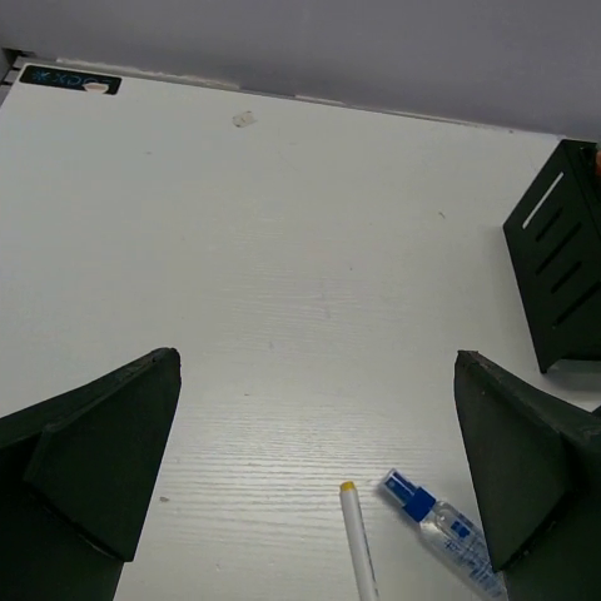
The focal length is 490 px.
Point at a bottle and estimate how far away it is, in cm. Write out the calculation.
Position in the image: (455, 539)
Edges: (432, 551), (465, 516)
Apparent size = sqrt((465 - 432)**2 + (551 - 516)**2) = 48 px
Real size ~ 3.8 cm
Distance = focal length * real size / apparent size = 490 * 3.8 / 48 = 38.8 cm
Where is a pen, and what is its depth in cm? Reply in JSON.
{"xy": [348, 495], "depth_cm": 38.5}
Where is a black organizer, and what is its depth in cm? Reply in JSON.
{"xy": [580, 249], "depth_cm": 42.9}
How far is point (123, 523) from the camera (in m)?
0.112
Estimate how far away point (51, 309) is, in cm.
43.0
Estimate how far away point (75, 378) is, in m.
0.402
